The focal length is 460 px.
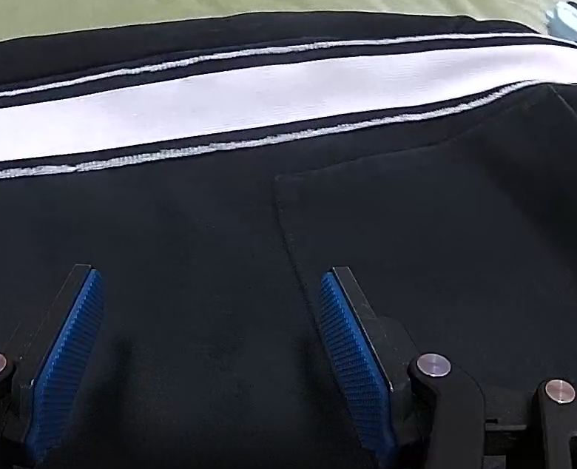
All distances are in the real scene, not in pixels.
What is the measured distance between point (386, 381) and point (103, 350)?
11.3 cm

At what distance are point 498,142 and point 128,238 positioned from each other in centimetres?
18.6

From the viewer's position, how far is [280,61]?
0.674 ft

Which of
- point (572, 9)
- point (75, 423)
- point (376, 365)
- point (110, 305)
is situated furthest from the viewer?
point (572, 9)

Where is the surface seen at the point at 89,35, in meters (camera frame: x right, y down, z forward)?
(-0.095, -0.095, 0.190)

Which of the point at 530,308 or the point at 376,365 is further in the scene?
the point at 530,308

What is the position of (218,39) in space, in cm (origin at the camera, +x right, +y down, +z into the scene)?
(-3.2, -9.2, 20.1)

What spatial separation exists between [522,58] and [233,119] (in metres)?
0.178

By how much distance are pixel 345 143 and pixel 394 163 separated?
0.083 feet

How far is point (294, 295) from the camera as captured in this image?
176mm

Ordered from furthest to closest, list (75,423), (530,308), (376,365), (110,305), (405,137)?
1. (405,137)
2. (530,308)
3. (110,305)
4. (75,423)
5. (376,365)

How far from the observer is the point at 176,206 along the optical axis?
7.15 inches

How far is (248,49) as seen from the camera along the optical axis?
20.3cm

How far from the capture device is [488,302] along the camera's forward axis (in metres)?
0.186

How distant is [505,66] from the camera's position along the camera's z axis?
23.1 centimetres

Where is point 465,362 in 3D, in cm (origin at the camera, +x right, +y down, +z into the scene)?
(7.3, 5.4, 17.3)

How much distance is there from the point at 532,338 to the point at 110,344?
17.5 centimetres

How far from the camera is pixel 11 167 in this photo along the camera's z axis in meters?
0.171

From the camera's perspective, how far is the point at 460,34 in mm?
230

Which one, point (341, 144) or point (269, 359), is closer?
point (269, 359)

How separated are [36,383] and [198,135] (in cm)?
14.4

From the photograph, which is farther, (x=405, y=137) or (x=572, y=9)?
(x=572, y=9)

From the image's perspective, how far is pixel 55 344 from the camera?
7.9 centimetres
